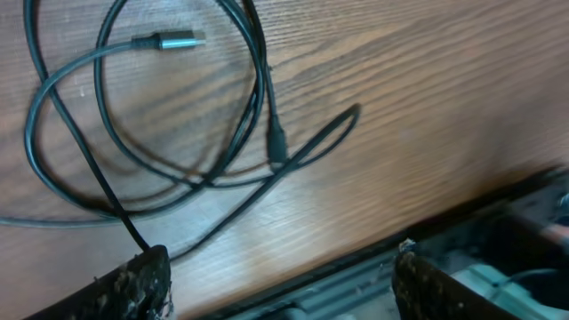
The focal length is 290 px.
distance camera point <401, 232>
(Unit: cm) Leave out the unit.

31.4

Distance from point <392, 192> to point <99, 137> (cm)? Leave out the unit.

25.6

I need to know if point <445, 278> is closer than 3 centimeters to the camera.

no

